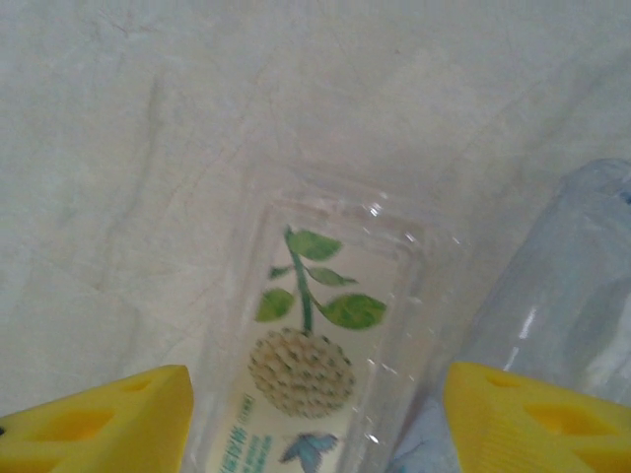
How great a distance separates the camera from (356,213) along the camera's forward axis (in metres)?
0.139

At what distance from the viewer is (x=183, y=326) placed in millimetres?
164

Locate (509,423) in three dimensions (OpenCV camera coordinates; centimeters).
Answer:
(3.3, 3.1, 6.5)

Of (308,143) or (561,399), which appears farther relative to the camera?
(308,143)

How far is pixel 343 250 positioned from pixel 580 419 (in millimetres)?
53

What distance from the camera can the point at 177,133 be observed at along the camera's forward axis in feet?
0.496

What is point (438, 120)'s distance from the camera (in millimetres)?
127

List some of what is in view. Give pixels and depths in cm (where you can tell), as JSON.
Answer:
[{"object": "bluish bottle", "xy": [557, 286], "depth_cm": 12.6}, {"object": "clear leaf-label bottle", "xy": [315, 345]}]

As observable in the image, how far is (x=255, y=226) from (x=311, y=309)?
0.228 feet

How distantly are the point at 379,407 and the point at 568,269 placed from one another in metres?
0.083

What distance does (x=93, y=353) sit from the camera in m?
0.179

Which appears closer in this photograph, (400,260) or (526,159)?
(400,260)

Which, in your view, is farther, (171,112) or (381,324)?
(171,112)

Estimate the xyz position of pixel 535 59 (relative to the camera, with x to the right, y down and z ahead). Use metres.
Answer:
(0.069, -0.055, 0.118)

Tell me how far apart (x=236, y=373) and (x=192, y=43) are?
0.394ft

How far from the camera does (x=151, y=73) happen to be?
150 millimetres

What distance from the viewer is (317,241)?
84mm

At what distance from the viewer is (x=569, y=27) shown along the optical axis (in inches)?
4.51
